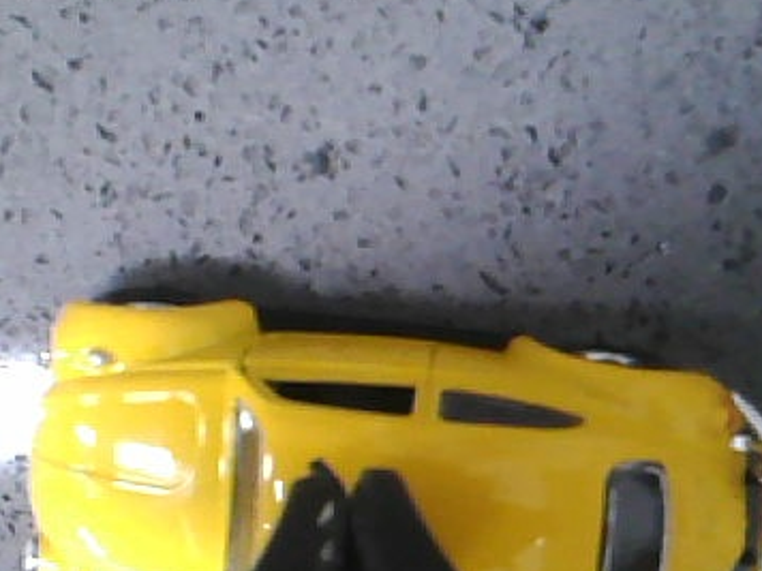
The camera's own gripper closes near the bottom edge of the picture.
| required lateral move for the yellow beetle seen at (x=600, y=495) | right |
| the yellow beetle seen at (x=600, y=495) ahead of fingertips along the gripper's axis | 1.5 centimetres |
